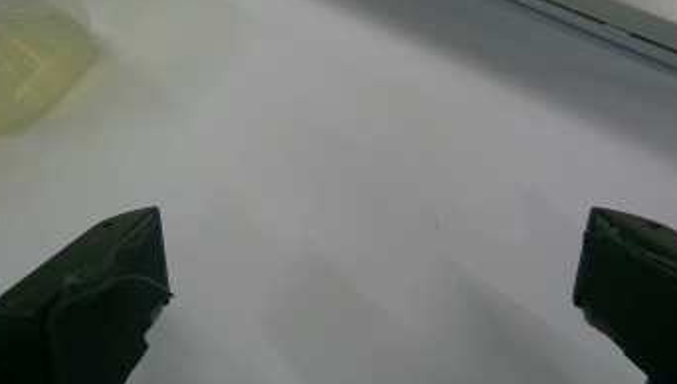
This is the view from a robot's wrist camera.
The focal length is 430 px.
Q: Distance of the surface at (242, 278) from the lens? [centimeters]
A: Roughly 13.0 centimeters.
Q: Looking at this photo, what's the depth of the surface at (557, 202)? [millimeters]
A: That's 138 millimeters.
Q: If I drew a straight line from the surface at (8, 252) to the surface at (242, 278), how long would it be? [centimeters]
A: Around 8.0 centimeters.
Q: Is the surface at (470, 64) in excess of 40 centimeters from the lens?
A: no
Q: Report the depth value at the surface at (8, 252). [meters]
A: I'd say 0.138 meters.
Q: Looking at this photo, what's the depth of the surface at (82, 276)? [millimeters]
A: 63 millimeters from the camera.
